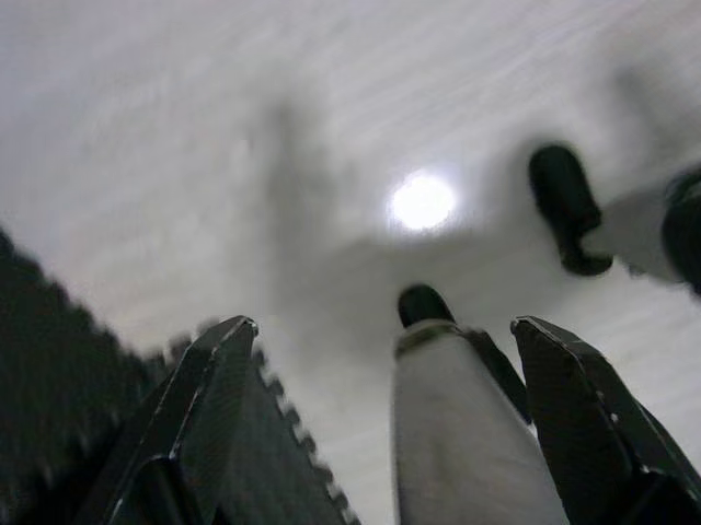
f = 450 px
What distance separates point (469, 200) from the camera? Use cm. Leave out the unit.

60.3

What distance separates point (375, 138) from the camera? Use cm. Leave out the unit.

60.5

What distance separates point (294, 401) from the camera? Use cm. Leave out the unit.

67.1

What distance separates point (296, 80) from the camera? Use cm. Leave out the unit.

60.3

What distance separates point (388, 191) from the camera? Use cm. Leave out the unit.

61.4

